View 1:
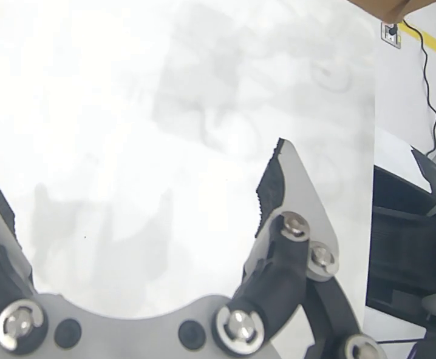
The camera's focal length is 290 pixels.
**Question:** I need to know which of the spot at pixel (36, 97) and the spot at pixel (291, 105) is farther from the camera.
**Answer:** The spot at pixel (291, 105).

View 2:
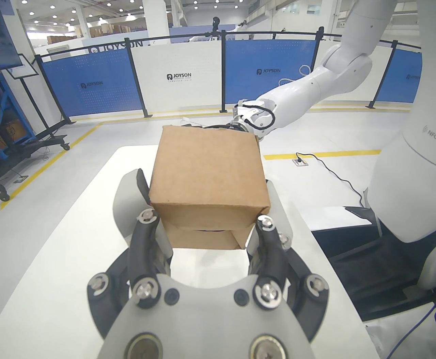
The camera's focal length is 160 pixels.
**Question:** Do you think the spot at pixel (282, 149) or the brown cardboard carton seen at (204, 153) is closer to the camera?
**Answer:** The brown cardboard carton seen at (204, 153).

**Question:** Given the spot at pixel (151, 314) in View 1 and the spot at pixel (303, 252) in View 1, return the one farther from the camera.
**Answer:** The spot at pixel (151, 314) in View 1.

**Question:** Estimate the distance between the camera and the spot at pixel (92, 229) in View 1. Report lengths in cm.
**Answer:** About 25.0 centimeters.

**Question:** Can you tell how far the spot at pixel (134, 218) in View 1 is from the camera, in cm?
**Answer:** About 27.1 centimeters.

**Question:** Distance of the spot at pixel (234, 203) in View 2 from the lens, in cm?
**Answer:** About 9.4 centimeters.

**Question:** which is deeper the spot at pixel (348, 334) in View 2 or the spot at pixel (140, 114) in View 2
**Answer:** The spot at pixel (140, 114) in View 2.

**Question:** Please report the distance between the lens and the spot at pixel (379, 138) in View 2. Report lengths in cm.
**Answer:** About 203.0 centimeters.

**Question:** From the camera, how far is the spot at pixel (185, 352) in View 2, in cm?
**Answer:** About 4.5 centimeters.

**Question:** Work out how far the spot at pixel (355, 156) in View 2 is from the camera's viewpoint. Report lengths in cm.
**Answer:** About 171.8 centimeters.

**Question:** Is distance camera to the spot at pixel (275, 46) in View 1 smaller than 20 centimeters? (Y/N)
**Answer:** N.

